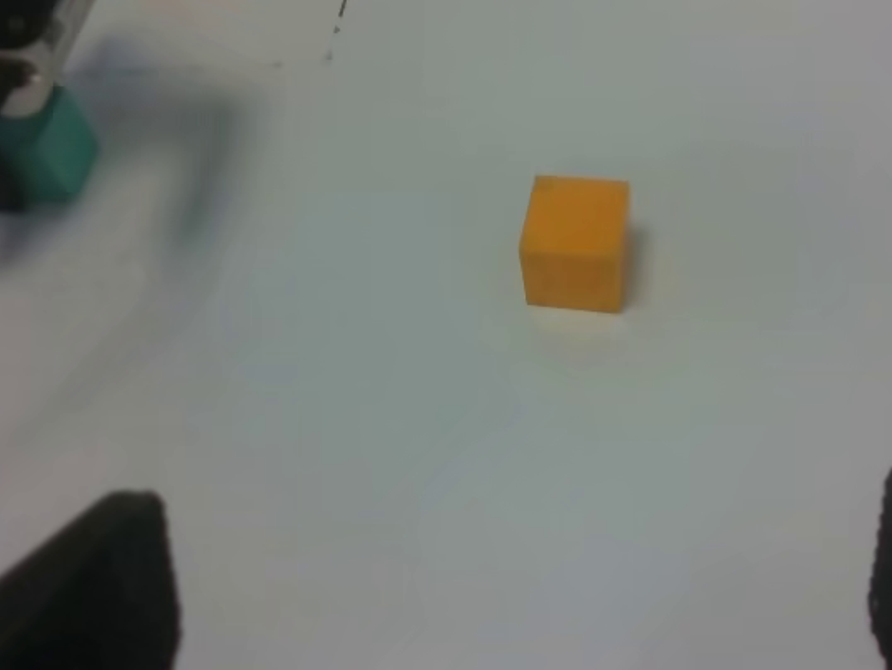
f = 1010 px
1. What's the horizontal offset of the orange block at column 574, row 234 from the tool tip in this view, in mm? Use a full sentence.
The arm's lateral step to align the jaws with the orange block at column 574, row 234 is 43 mm right.
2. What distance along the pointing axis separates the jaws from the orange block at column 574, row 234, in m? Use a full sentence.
Depth-wise, along the approach, the orange block at column 574, row 234 lies in front of the fingers by 0.271 m.
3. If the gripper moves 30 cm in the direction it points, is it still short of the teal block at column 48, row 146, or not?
Yes.
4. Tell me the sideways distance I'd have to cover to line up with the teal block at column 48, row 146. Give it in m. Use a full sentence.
Centering the tool tip on the teal block at column 48, row 146 calls for a sideways translation of 0.192 m left.
